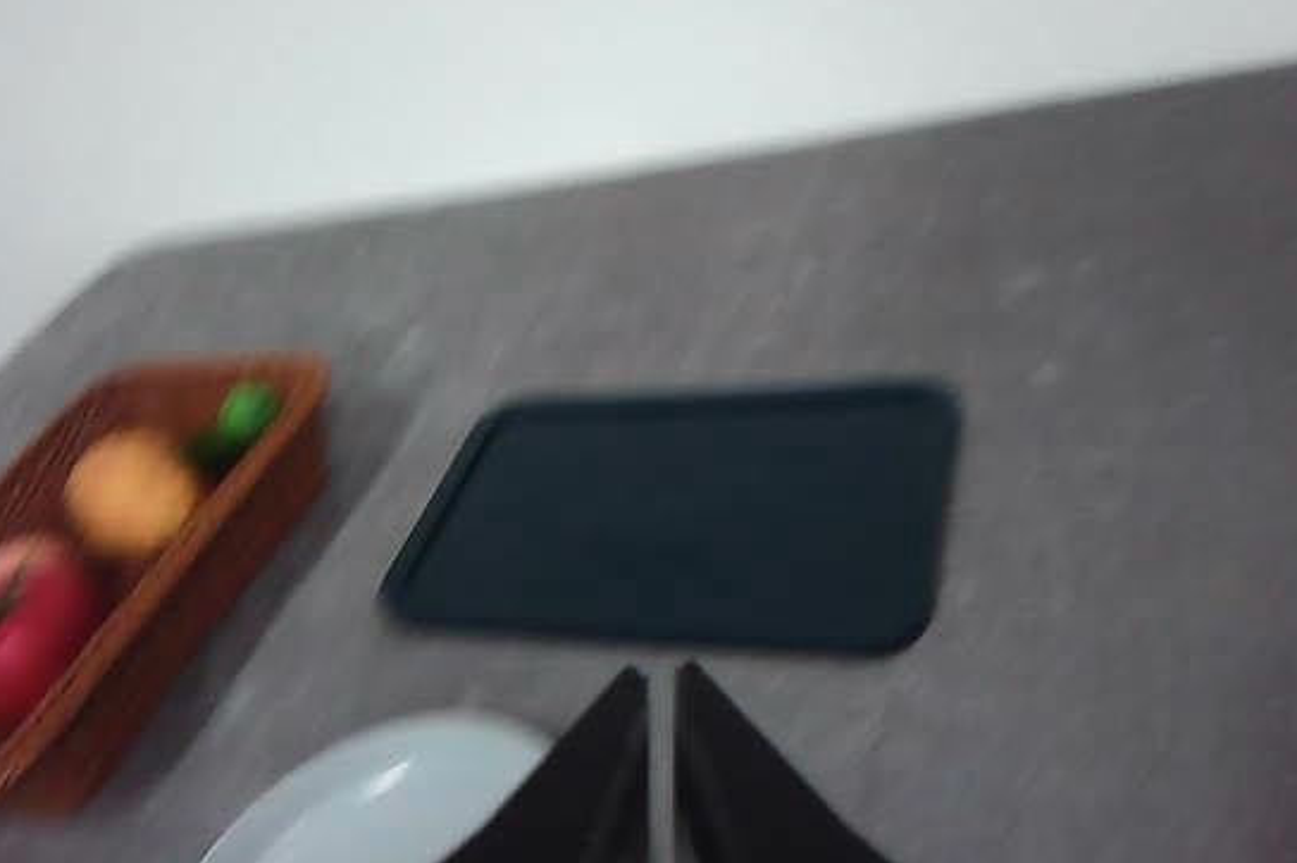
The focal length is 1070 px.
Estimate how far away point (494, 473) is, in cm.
57.6
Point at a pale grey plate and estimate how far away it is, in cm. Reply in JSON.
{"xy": [327, 852], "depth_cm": 43.0}
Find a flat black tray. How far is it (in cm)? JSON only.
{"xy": [685, 516], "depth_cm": 50.6}
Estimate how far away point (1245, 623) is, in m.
0.384
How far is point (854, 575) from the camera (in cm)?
44.8
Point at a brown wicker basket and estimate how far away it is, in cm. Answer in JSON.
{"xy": [232, 530], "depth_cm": 55.1}
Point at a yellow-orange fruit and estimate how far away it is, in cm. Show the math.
Pixel: (132, 492)
Edge pixels: (82, 540), (177, 446)
Size in pixels = sqrt((177 - 82)^2 + (540 - 446)^2) = 134 px
Physical size: about 7.1 cm
Distance from the camera = focal length * physical size / size in pixels = 1070 * 7.1 / 134 = 56.7 cm
